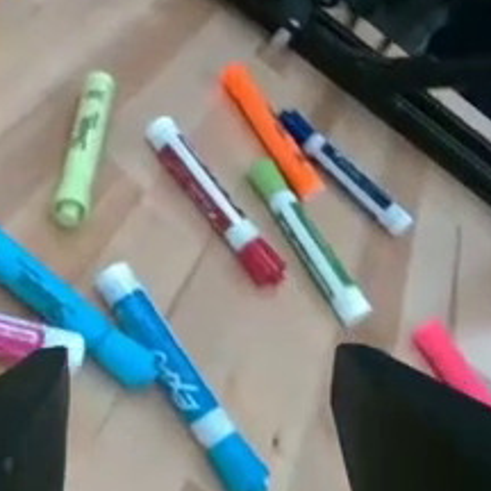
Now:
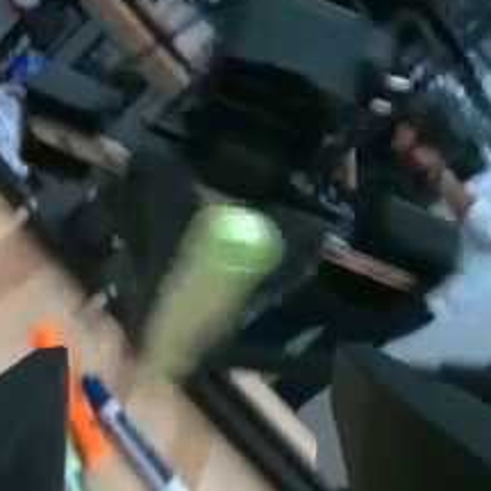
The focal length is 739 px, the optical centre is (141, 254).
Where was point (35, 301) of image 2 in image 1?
[214, 46]
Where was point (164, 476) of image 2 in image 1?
[382, 203]
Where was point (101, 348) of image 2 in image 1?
[291, 84]
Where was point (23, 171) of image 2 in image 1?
out of view
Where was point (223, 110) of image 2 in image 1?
out of view
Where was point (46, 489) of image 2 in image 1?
on the gripper
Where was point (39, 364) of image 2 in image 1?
on the gripper
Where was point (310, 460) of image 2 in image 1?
out of view
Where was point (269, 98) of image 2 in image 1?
out of view
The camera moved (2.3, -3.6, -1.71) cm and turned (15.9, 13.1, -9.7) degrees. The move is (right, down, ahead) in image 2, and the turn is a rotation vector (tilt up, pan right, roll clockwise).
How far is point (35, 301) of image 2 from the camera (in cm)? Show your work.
Same point in image 1: (214, 46)
Lens distortion: small
Corrected for the turn = (214, 46) rotated by (-15.9, -13.1, 9.7) degrees = (60, 257)
Shift in y = 257 - 301 = -44 px
Pixels from centre = 257 - 254 = 3 px
Depth = (focal length * move down - pixels from centre * move ahead) / shift = (739 * (-3.6) - 3 * (-1.71)) / (-44) = (-2660.4 - (-5.13)) / (-44) = -2655.27 / (-44) = 60.3 cm
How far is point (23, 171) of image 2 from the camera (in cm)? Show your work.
Same point in image 1: out of view, so can't triangulate
Estimated depth ~ 70.2 cm
